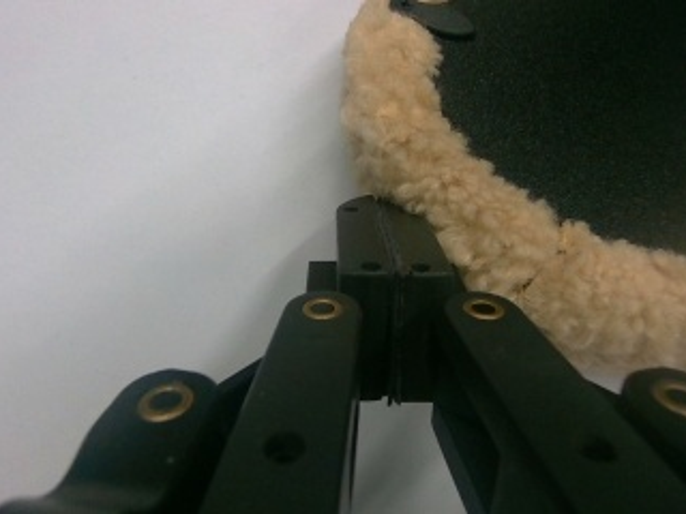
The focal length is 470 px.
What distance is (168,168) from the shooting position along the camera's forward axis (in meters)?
0.121

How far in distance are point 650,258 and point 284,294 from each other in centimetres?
8.1

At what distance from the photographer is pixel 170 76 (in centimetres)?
13.4

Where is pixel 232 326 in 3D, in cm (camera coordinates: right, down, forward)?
(-2.5, 1.6, 10.4)

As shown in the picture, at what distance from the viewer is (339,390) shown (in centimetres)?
6.0

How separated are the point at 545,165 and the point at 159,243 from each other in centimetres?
9.3

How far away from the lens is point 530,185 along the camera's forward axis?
0.105 metres

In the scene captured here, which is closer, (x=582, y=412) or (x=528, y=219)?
(x=582, y=412)

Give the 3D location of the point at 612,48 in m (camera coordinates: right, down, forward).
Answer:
(0.078, -0.061, 0.133)

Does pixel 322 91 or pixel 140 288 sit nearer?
pixel 140 288

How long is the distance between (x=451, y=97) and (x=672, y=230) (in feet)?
0.193

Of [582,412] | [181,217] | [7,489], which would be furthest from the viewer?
[181,217]

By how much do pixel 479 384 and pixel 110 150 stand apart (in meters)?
0.109

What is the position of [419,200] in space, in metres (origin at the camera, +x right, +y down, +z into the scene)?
(0.017, -0.012, 0.101)

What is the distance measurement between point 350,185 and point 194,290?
45 mm

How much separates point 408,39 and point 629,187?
6.4 centimetres

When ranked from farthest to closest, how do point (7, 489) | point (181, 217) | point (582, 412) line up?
point (181, 217)
point (7, 489)
point (582, 412)

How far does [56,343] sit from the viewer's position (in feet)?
0.330

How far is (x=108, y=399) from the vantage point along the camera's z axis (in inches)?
3.79

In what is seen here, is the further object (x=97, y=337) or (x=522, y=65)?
(x=522, y=65)

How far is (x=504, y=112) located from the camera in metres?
0.115

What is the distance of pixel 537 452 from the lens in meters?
0.050

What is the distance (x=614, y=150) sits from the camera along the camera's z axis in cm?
11.4
